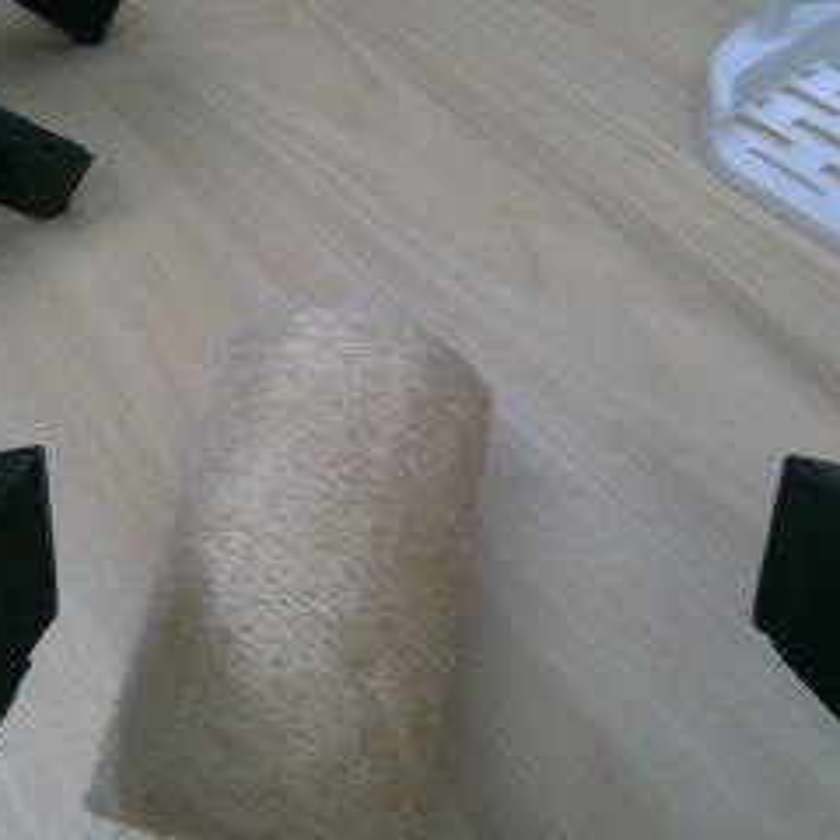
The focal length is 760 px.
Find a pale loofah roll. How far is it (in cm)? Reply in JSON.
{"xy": [274, 729], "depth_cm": 9.4}
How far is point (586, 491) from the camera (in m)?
0.155
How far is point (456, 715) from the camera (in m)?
0.136
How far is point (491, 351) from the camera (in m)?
0.176
